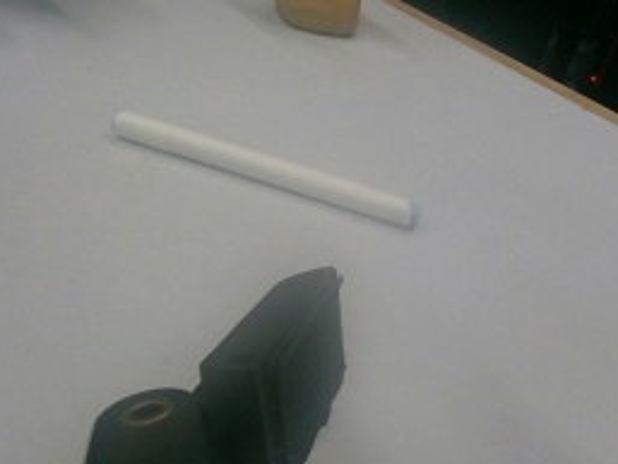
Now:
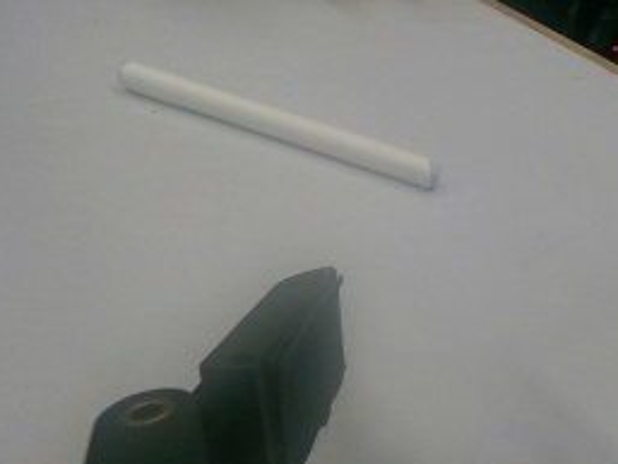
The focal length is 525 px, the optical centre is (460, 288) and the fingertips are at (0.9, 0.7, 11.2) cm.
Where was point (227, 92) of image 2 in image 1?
[216, 139]
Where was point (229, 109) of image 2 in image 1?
[218, 155]
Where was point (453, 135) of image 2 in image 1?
[432, 176]
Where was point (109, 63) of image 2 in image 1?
[103, 112]
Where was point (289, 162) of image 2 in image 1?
[275, 204]
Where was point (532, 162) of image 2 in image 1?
[509, 199]
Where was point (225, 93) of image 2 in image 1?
[215, 140]
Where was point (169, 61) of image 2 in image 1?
[160, 108]
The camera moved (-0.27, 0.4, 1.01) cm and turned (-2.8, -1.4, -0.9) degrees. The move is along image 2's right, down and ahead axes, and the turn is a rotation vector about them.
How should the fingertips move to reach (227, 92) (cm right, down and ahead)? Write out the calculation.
Same point in image 1: (216, 139)
Lens distortion: small
Corrected for the turn = (216, 139) rotated by (2.8, 1.4, 0.9) degrees = (230, 109)
Parallax in y = 109 - 92 = 17 px
Pixels from centre = 109 - 288 = -179 px
Depth = (focal length * move down - pixels from centre * move ahead) / parallax = (525 * 0.4 - (-179) * 1.01) / 17 = (210 - (-180.79)) / 17 = 390.79 / 17 = 23.0 cm
Right of the camera = (x - centre x) * depth / focal length = (227 - 460) * 23.0 / 525 = -10.2 cm
Down from the camera = (y - centre y) * depth / focal length = (92 - 288) * 23.0 / 525 = -8.6 cm
From the fingertips = (right, down, depth) - fingertips = (-10.2, -8.6, 23.0) - (0.9, 0.7, 11.2) = (-11.1, -9.3, 11.8) cm
Would closing now pinch that exact spot? no
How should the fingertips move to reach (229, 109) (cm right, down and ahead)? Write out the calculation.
Same point in image 1: (218, 155)
Lens distortion: small
Corrected for the turn = (218, 155) rotated by (2.8, 1.4, 0.9) degrees = (232, 125)
Parallax in y = 125 - 109 = 16 px
Pixels from centre = 125 - 288 = -163 px
Depth = (focal length * move down - pixels from centre * move ahead) / parallax = (525 * 0.4 - (-163) * 1.01) / 16 = (210 - (-164.63)) / 16 = 374.63 / 16 = 23.4 cm
Right of the camera = (x - centre x) * depth / focal length = (229 - 460) * 23.4 / 525 = -10.3 cm
Down from the camera = (y - centre y) * depth / focal length = (109 - 288) * 23.4 / 525 = -8.0 cm
From the fingertips = (right, down, depth) - fingertips = (-10.3, -8.0, 23.4) - (0.9, 0.7, 11.2) = (-11.2, -8.7, 12.2) cm
Would closing now pinch that exact spot? no
